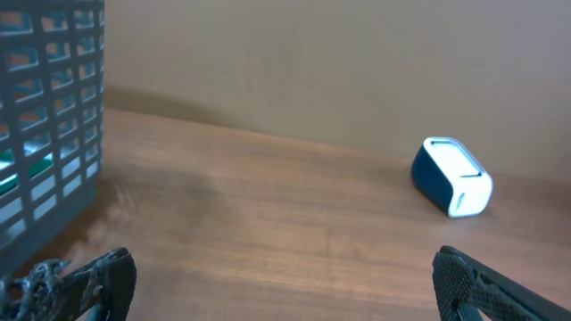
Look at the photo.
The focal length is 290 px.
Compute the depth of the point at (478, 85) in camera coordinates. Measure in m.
0.569 meters.

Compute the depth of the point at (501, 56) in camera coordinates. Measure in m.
0.542 meters.

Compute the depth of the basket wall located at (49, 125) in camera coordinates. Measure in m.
0.239 meters.

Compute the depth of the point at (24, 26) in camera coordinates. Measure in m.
0.197 meters.

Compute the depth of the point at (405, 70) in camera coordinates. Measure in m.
0.561 meters.

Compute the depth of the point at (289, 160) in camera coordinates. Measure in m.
0.542 meters.

